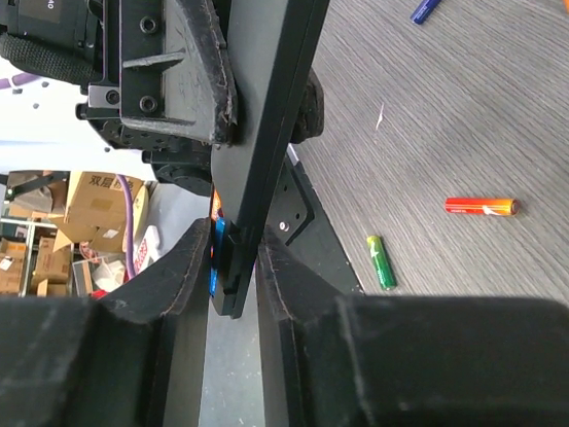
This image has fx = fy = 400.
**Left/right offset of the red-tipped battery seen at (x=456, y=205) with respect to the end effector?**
Right 0.144 metres

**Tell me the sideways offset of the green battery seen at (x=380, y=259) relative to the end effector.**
Right 0.110 metres

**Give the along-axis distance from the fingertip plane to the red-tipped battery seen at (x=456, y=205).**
0.075 metres

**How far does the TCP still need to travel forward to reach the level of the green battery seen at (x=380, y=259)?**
0.071 metres

